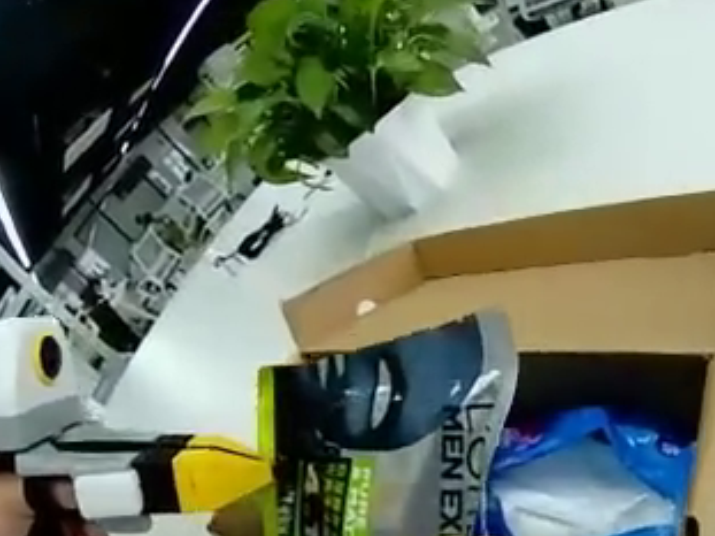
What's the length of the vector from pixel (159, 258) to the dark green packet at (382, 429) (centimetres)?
Approximately 560.7 cm
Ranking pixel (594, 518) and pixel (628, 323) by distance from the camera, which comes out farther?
Pixel (628, 323)
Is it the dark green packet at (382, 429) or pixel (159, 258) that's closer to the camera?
The dark green packet at (382, 429)
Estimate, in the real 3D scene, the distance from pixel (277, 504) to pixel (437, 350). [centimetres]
Approximately 12.3 cm
